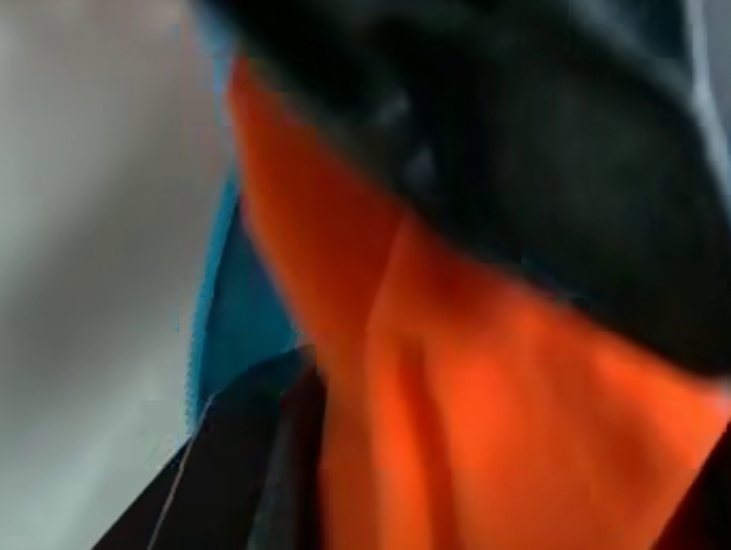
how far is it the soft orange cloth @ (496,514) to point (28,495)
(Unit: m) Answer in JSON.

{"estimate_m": 0.069}

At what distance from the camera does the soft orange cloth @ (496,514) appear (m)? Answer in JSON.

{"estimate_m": 0.066}

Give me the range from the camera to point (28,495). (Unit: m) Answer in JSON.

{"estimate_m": 0.110}

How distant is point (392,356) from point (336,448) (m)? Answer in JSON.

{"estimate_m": 0.013}

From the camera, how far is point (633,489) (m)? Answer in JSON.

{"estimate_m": 0.064}

